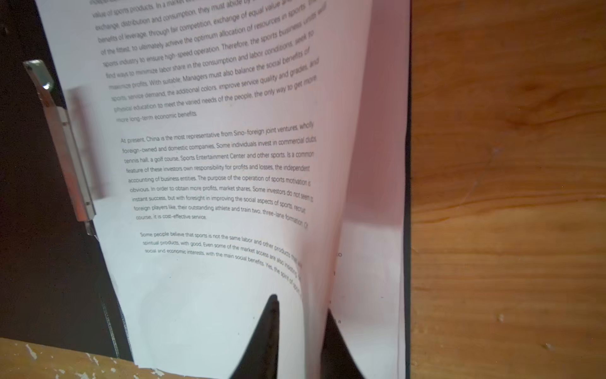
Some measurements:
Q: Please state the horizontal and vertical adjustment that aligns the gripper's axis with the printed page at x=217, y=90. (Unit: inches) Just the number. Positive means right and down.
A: [-1.8, -3.0]
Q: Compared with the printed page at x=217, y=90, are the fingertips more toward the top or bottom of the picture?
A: bottom
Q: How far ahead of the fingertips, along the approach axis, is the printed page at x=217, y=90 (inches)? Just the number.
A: 3.0
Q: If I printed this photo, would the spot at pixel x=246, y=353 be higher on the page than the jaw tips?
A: no
